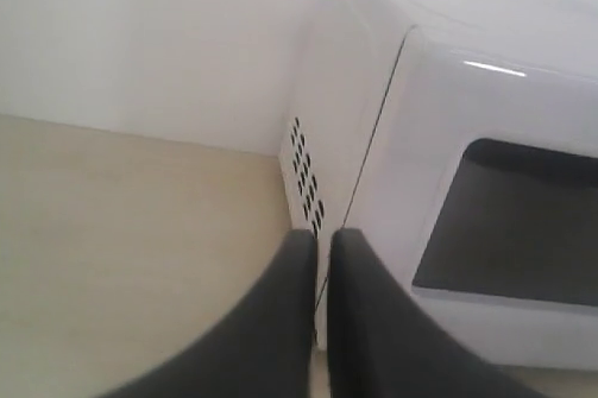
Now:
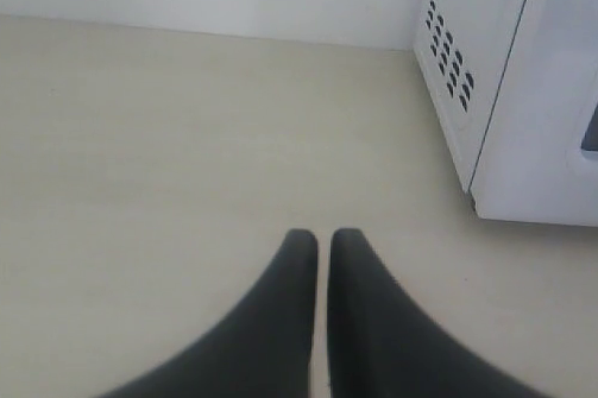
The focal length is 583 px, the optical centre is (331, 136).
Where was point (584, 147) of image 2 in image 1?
[415, 284]
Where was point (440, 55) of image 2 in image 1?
[300, 173]
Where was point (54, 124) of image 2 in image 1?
out of view
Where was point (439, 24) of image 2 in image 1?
[301, 143]
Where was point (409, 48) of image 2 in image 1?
[274, 154]
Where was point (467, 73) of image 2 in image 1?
[320, 200]
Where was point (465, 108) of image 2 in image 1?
[316, 235]
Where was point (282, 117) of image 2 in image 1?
[137, 225]
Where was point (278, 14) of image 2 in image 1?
[145, 114]
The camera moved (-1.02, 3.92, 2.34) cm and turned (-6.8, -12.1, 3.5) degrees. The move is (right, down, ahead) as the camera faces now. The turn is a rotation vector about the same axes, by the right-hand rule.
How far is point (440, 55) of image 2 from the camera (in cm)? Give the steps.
Match in image 1: (300, 173)
Lens distortion: small
Without the rotation = (300, 173) rotated by (6.8, 12.1, -3.5) degrees = (424, 102)
Parallax in y = 102 - 55 = 47 px
Pixels from centre = 102 - 136 = -34 px
Depth = (focal length × move down - pixels from centre × move ahead) / parallax = (583 × 3.92 - (-34) × 2.34) / 47 = (2285.36 - (-79.56)) / 47 = 2364.92 / 47 = 50.3 cm
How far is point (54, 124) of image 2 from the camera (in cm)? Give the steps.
Match in image 1: out of view, so can't triangulate
Depth ≈ 48.5 cm
